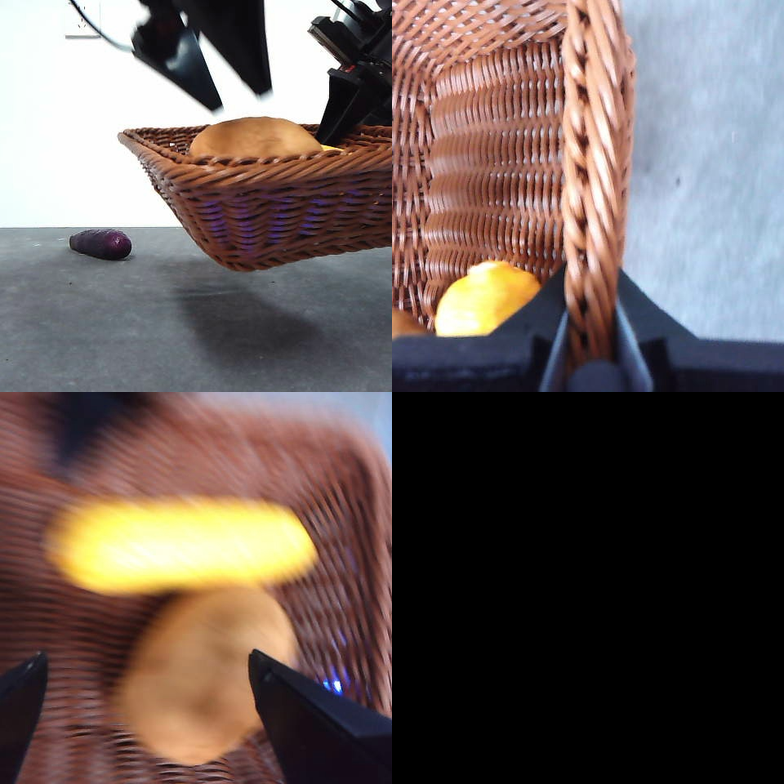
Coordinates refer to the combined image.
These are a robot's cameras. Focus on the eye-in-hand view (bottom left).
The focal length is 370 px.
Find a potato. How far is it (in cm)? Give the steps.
Location: (204, 674)
Opposite edges: (159, 756), (254, 587)
Span in the image = √((254 − 159)² + (756 − 587)²) = 194 px
Actual span ≈ 9.6 cm
Distance = focal length × actual span ÷ span in the image = 370 × 9.6 ÷ 194 = 18.3 cm
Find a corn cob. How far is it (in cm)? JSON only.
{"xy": [179, 546], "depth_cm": 16.9}
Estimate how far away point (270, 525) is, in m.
0.184
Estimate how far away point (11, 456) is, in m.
0.192
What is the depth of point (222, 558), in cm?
17.6
